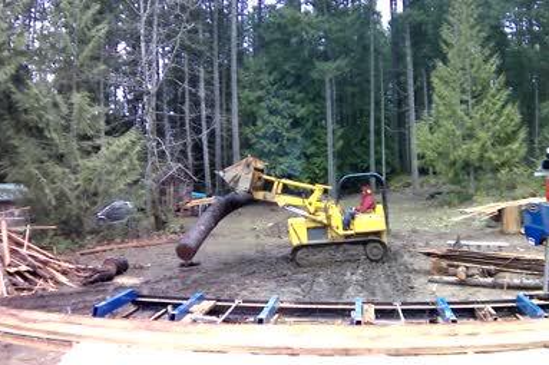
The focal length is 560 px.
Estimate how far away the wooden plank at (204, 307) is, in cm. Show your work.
Edge pixels: (192, 313), (216, 300)
Actual size ≈ 21.8 cm
Size in the image = sqrt((216 - 192)^2 + (313 - 300)^2) = 27 px
Distance = focal length * actual size / size in the image = 560 * 21.8 / 27 = 452.1 cm
